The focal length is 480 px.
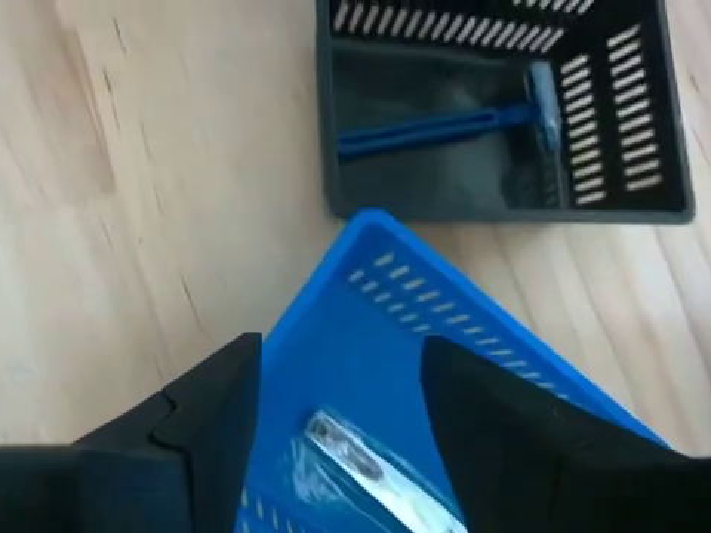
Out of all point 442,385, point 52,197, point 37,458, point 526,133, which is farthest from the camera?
point 526,133

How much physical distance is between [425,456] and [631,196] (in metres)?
0.15

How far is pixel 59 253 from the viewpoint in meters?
0.17

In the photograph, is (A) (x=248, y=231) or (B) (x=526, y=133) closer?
(A) (x=248, y=231)

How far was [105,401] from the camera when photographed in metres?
0.17

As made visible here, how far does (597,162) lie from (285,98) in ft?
0.49

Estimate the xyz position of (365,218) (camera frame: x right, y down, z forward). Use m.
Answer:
(0.003, -0.015, 0.154)

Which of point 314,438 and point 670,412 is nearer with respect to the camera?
point 314,438

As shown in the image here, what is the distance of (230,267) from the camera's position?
0.639 feet

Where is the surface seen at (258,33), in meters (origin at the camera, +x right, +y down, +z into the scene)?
(-0.044, -0.105, 0.213)

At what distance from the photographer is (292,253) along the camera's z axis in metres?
0.20

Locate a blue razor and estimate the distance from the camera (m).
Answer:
[458, 126], 0.232 m

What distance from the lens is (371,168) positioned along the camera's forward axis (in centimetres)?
22.1

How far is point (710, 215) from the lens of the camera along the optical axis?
0.947 ft

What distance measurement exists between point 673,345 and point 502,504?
0.24 m

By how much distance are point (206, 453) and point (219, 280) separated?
0.14m

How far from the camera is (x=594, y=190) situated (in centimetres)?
24.0

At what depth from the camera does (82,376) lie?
0.559ft
